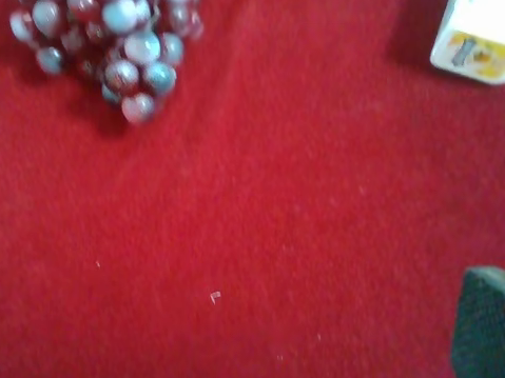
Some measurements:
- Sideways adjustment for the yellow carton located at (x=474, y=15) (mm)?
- 160 millimetres to the right.
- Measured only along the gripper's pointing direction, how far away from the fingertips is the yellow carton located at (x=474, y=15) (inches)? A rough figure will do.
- 10 inches.
